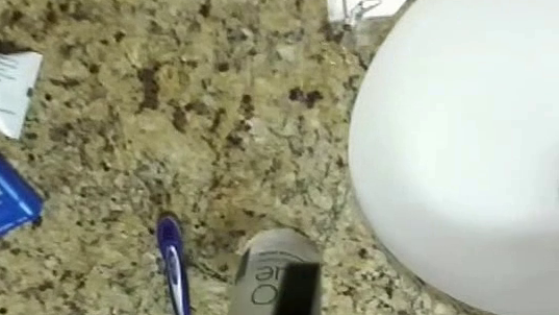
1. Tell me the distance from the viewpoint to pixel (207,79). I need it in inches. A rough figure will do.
Estimated at 20 inches.
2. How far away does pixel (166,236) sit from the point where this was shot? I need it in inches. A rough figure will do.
It's roughly 22 inches from the lens.
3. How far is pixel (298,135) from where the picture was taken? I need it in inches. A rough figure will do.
Estimated at 20 inches.
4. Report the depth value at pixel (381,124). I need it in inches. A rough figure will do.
Estimated at 20 inches.
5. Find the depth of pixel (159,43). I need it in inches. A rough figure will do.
Depth: 19 inches.
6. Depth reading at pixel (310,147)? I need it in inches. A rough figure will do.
Estimated at 20 inches.
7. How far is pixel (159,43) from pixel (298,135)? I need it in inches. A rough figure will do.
Best guess: 4 inches.
